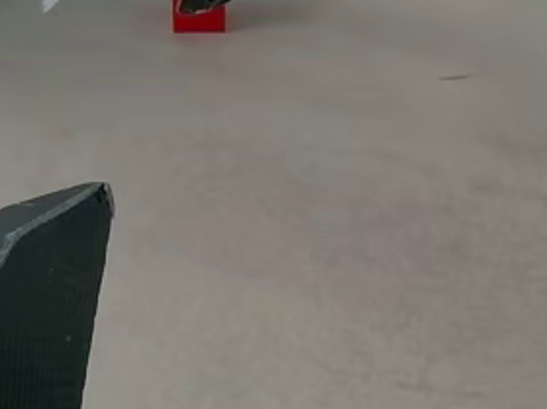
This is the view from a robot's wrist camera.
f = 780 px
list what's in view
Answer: red block, dark gripper finger, dark object by the block, pale surface
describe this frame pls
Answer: A mostly bare greyish surface with a dark gripper finger at lower left and a red block at the top edge, partly covered by something dark.
What's the distance from my viewpoint to the red cube at pixel x=197, y=24?
Answer: Relative to the camera, the red cube at pixel x=197, y=24 sits at a depth of 17.3 in.
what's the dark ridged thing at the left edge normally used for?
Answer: gripping and holding objects
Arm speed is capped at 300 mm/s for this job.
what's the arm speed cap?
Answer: 300 mm/s
Say whether the spot at pixel x=242, y=276 is located less than 6 in from the camera that shot this. True or false?
Answer: False.
